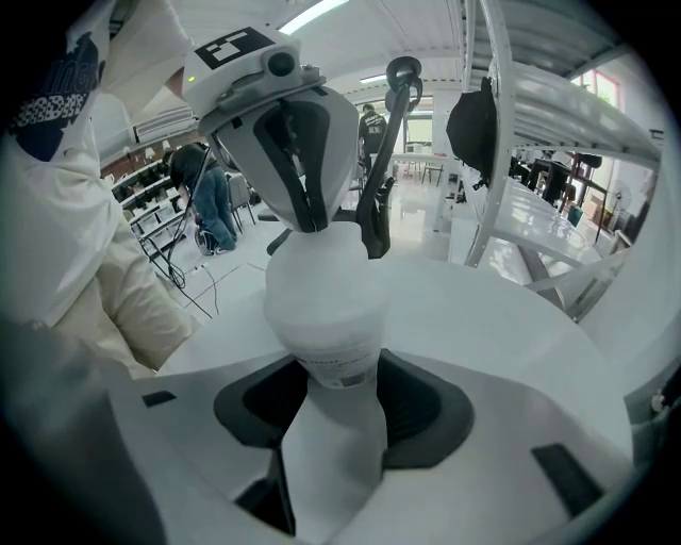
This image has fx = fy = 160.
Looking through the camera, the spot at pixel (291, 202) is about 3.0 in away.
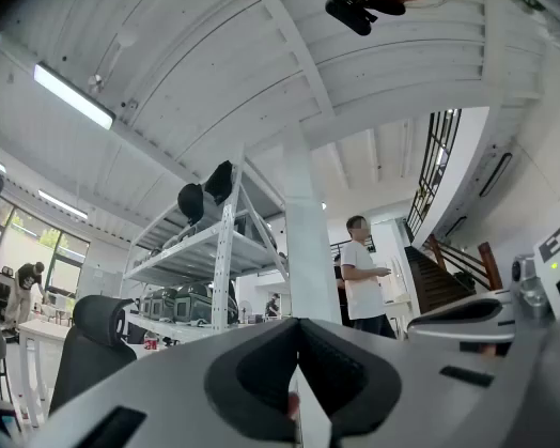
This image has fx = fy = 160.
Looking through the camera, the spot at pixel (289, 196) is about 45.5 in away.
